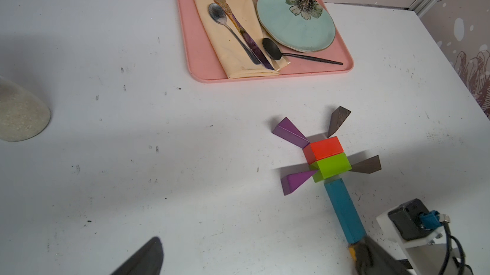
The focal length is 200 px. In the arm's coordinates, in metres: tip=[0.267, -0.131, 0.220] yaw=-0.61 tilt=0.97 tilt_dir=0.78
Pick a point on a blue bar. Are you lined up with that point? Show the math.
Blue bar: at (352, 225)
Going straight down, the gripper lands at: (220, 244)
Error right in the image: about 0.204 m
Error up in the image: about 0.024 m
Image right, in the arm's axes = (cos(yaw), sin(yaw)) = (cos(-0.61), sin(-0.61)) = (0.820, -0.573)
Image up, in the arm's axes = (-sin(yaw), cos(yaw)) = (0.573, 0.820)
Move = error right * image right + error up * image up = 0.204 * (0.820, -0.573) + 0.024 * (0.573, 0.820) = (0.181, -0.097) m
New position = tip + move = (0.267, -0.131) + (0.181, -0.097) = (0.448, -0.228) m
Distance to move = sqrt(0.181^2 + (-0.097)^2) = 0.205 m
Lined up (within 0.02 m)? 0.205 >= 0.02, so no
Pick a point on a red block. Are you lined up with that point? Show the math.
Red block: at (322, 149)
Going straight down, the gripper lands at: (220, 244)
Error right in the image: about 0.159 m
Error up in the image: about 0.136 m
Image right, in the arm's axes = (cos(yaw), sin(yaw)) = (cos(-0.61), sin(-0.61)) = (0.820, -0.573)
Image up, in the arm's axes = (-sin(yaw), cos(yaw)) = (0.573, 0.820)
Move = error right * image right + error up * image up = 0.159 * (0.820, -0.573) + 0.136 * (0.573, 0.820) = (0.208, 0.020) m
New position = tip + move = (0.267, -0.131) + (0.208, 0.020) = (0.475, -0.111) m
Distance to move = sqrt(0.208^2 + 0.020^2) = 0.209 m
Lined up (within 0.02 m)? 0.209 >= 0.02, so no
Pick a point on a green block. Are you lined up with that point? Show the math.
Green block: at (334, 165)
Going straight down, the gripper lands at: (220, 244)
Error right in the image: about 0.177 m
Error up in the image: about 0.110 m
Image right, in the arm's axes = (cos(yaw), sin(yaw)) = (cos(-0.61), sin(-0.61)) = (0.820, -0.573)
Image up, in the arm's axes = (-sin(yaw), cos(yaw)) = (0.573, 0.820)
Move = error right * image right + error up * image up = 0.177 * (0.820, -0.573) + 0.110 * (0.573, 0.820) = (0.208, -0.011) m
New position = tip + move = (0.267, -0.131) + (0.208, -0.011) = (0.475, -0.142) m
Distance to move = sqrt(0.208^2 + (-0.011)^2) = 0.208 m
Lined up (within 0.02 m)? 0.208 >= 0.02, so no
